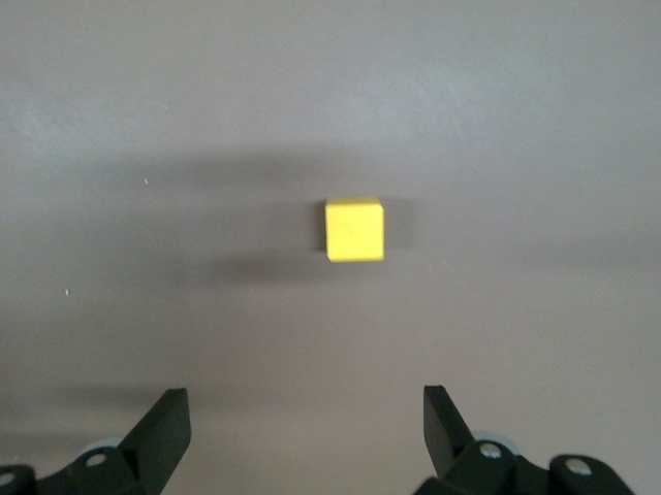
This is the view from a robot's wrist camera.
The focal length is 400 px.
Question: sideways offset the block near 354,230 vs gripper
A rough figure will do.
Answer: right: 3 centimeters

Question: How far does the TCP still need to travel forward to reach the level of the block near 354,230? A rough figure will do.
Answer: 20 centimeters

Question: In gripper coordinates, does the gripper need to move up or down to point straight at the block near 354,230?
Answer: up

